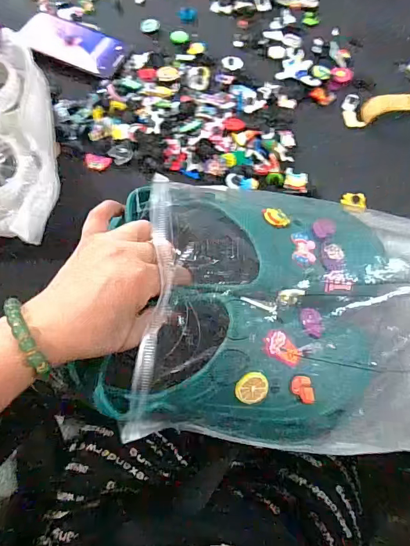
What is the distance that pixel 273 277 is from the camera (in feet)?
1.02

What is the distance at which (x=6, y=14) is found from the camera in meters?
0.60

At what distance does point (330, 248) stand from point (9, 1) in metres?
0.63

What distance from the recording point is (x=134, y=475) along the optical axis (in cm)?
49.9

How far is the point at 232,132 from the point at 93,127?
0.18 m

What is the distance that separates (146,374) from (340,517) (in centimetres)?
39.5

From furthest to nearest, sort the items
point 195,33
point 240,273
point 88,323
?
point 195,33
point 240,273
point 88,323

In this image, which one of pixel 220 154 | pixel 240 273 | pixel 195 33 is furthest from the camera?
pixel 195 33

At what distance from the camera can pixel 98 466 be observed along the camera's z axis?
0.50 m

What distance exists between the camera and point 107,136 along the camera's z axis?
0.51 metres

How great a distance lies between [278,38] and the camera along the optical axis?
602 mm

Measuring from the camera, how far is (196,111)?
52.3 cm

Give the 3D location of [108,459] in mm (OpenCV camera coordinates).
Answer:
(-124, 241, 509)

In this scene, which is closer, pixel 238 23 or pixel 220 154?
pixel 220 154

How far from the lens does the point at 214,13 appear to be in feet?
2.03

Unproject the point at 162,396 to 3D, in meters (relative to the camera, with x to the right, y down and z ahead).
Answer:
(-0.031, 0.089, 0.286)

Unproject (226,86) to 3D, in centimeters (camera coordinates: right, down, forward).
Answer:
(3.0, -26.3, 55.5)

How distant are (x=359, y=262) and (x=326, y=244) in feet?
0.11

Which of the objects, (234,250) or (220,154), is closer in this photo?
(234,250)

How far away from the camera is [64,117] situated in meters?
0.52

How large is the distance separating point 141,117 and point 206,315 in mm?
333

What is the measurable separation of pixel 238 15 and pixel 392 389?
0.59m
